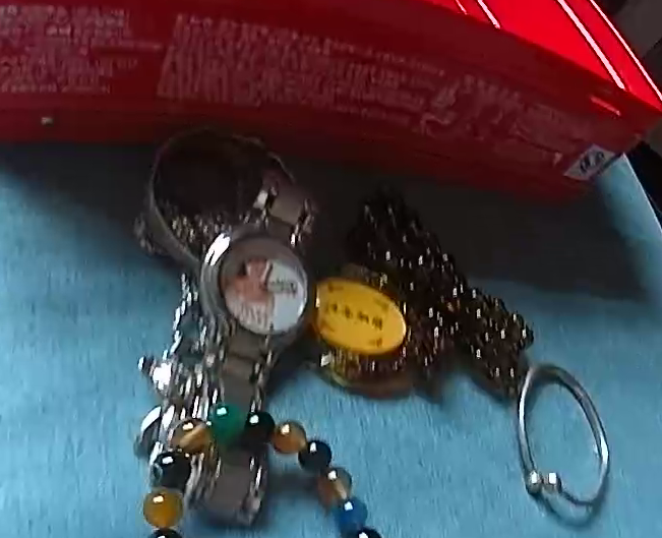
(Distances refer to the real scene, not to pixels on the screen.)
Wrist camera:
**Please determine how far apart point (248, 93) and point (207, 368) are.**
78mm

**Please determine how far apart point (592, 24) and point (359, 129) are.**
144mm

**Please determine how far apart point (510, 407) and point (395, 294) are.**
51mm

